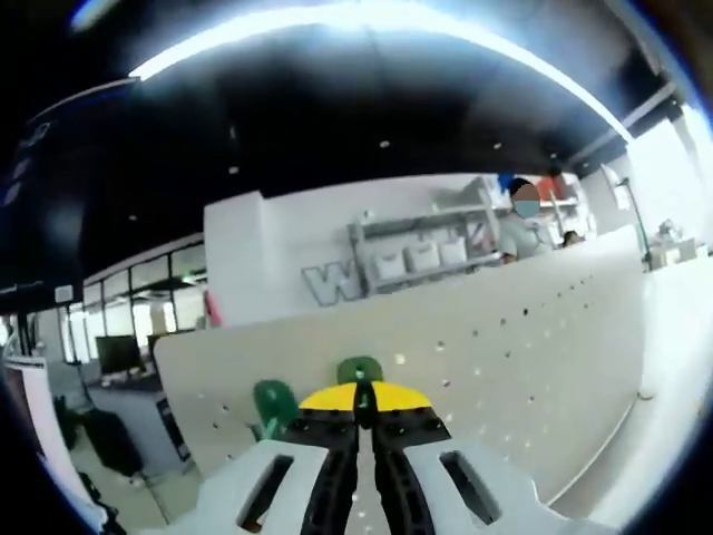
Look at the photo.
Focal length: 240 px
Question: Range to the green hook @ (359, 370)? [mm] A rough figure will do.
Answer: Approx. 116 millimeters.

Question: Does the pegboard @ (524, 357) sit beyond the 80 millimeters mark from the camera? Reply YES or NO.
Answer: YES.

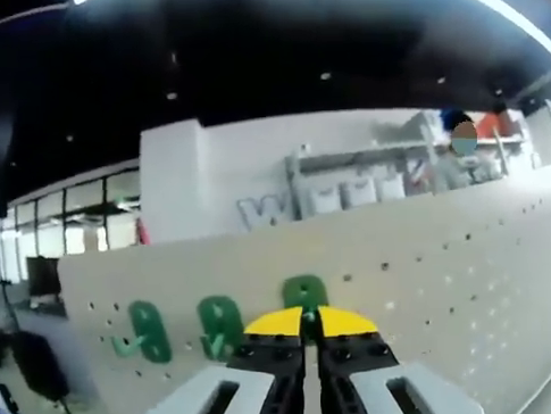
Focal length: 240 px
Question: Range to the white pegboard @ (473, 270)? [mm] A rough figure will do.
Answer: Approx. 135 millimeters.

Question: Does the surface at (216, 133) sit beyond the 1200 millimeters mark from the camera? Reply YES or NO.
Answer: YES.

